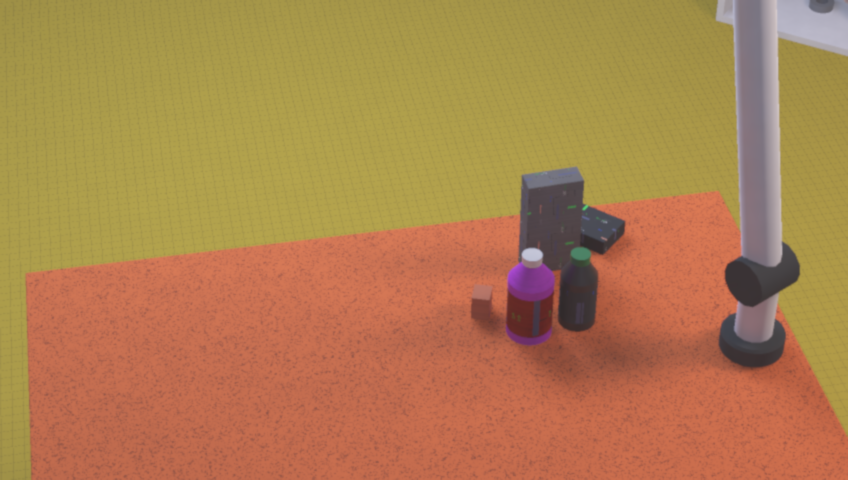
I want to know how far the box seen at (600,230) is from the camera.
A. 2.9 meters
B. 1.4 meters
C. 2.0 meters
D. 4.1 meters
A
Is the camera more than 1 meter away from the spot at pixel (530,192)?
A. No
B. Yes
B
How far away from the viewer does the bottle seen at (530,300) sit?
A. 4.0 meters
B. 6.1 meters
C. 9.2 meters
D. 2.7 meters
D
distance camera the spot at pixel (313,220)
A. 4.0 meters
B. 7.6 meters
A
